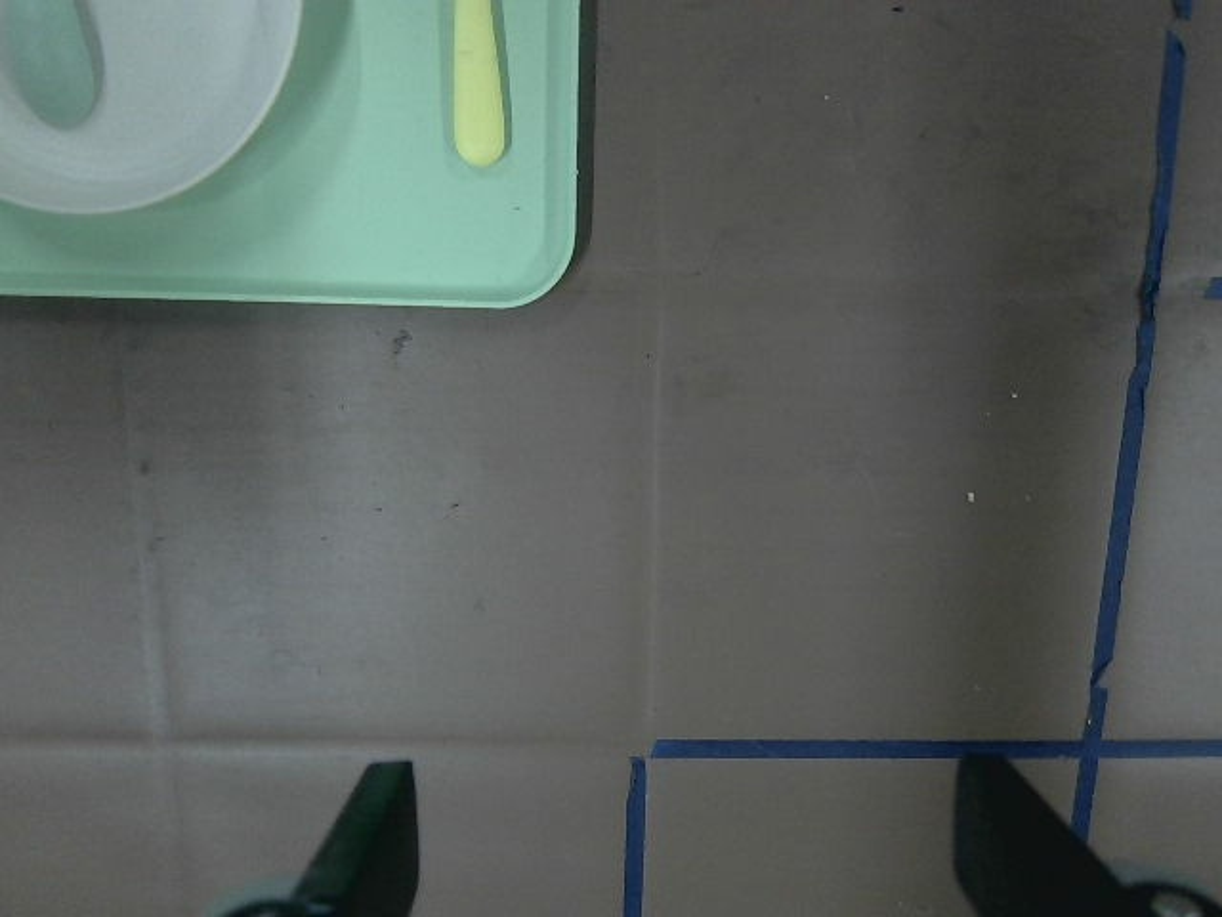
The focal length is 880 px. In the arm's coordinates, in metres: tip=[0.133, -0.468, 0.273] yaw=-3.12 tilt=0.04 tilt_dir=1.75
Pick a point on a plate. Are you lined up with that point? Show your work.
Plate: pixel (193, 67)
Where the gripper would land: (638, 503)
Gap right in the image ≈ -0.195 m
Gap up in the image ≈ 0.201 m
Image right, in the arm's axes = (cos(yaw), sin(yaw)) = (cos(-3.12), sin(-3.12)) = (-1.000, -0.022)
Image up, in the arm's axes = (-sin(yaw), cos(yaw)) = (0.022, -1.000)
Move = gap right × image right + gap up × image up = -0.195 × (-1.000, -0.022) + 0.201 × (0.022, -1.000) = (0.199, -0.197) m
Target = tip + move = (0.133, -0.468) + (0.199, -0.197) = (0.332, -0.665) m
Distance to move = √(0.199² + (-0.197)²) = 0.280 m
Lined up (within 0.02 m)? 0.280 ≥ 0.02, so no
